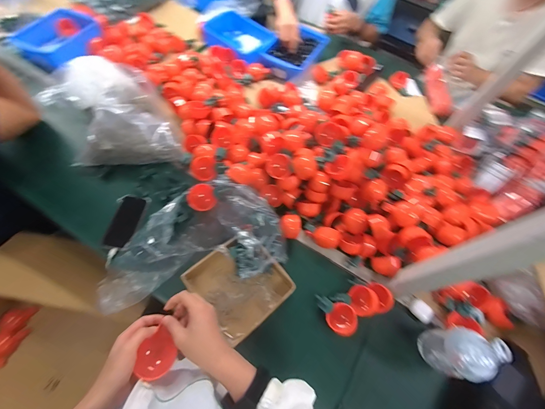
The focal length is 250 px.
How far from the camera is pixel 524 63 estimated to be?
65.8 centimetres

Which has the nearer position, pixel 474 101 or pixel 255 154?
pixel 255 154

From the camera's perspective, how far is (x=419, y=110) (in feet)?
2.93

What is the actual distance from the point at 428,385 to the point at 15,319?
3.622 ft

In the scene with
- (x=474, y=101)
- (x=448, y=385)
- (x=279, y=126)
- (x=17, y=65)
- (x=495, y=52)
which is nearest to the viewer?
(x=448, y=385)

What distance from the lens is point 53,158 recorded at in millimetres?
899

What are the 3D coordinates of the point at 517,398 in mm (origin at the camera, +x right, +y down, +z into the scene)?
(490, 387, 505)

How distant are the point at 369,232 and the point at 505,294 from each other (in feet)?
1.14

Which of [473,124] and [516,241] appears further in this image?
[473,124]

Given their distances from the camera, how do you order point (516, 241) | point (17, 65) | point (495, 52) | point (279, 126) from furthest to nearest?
1. point (495, 52)
2. point (17, 65)
3. point (279, 126)
4. point (516, 241)

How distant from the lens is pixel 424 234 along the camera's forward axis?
0.60 meters

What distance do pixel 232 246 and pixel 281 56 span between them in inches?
30.21

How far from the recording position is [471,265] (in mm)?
386

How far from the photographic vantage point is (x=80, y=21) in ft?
2.90

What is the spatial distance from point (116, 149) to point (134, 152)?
0.04m

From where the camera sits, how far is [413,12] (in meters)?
1.49

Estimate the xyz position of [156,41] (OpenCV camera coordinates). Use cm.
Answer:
(-42.6, -59.5, 89.2)

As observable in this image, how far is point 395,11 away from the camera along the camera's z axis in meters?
1.51

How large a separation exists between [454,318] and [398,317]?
12.8 centimetres

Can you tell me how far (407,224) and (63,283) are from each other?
3.378 ft

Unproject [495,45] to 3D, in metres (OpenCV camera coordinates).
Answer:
(0.863, -0.618, 0.965)

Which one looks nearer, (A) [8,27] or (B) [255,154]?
(B) [255,154]

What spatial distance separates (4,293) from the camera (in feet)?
2.28
